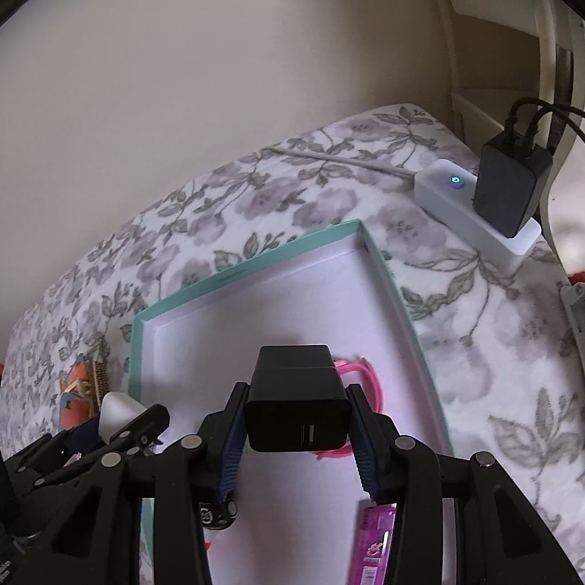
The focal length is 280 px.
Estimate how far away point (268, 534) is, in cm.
15.0
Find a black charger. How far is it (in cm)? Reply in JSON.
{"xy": [297, 401], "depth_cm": 9.5}
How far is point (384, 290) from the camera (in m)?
0.196
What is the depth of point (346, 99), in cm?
31.1
